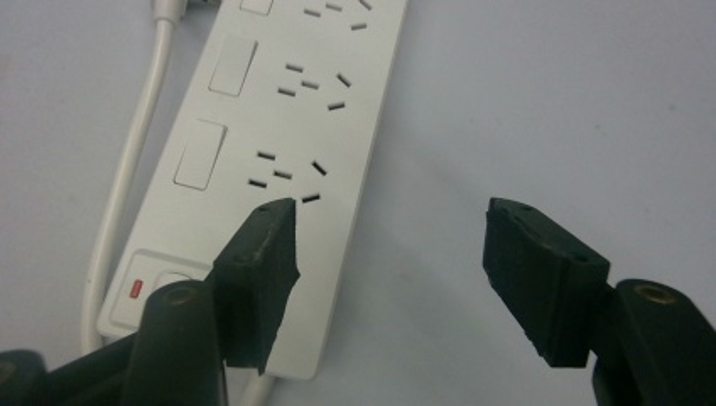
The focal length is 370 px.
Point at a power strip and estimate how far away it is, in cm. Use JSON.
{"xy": [272, 136], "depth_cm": 16.0}
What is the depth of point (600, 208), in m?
0.193
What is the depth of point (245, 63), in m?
0.165
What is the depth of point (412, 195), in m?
0.186
